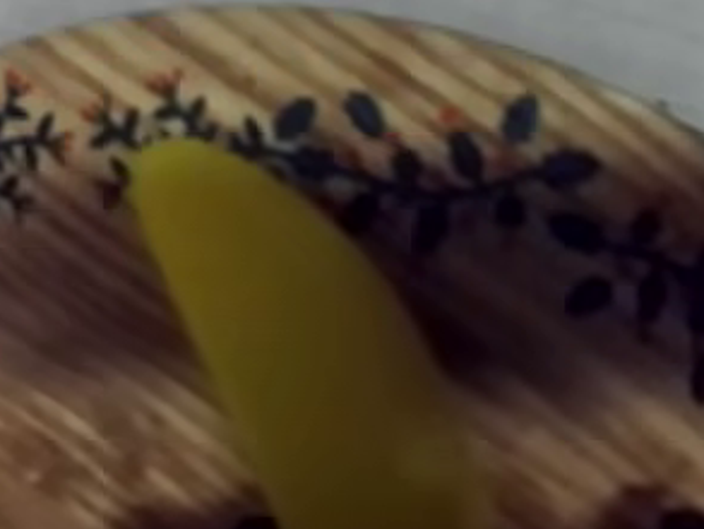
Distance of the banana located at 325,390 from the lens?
approximately 136 millimeters
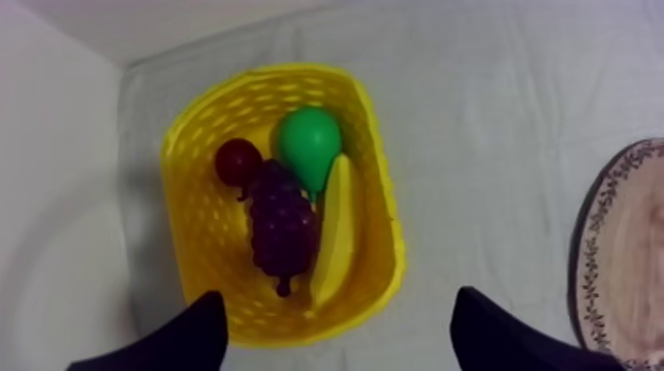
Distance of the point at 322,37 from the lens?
approximately 431 millimeters
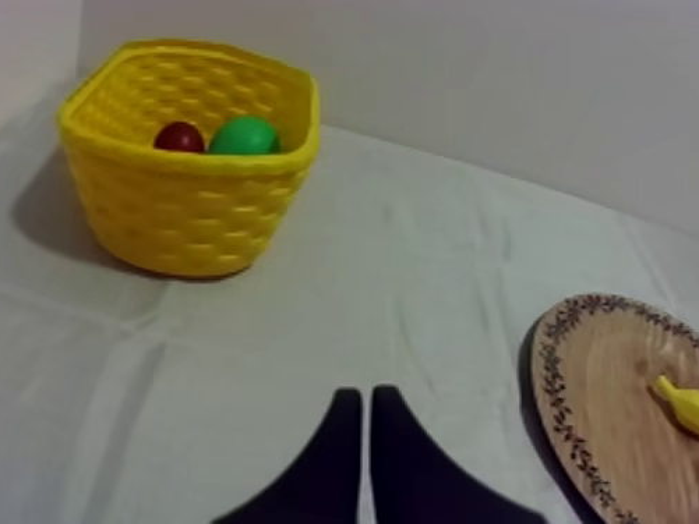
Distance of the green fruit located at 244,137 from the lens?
approximately 425 millimeters
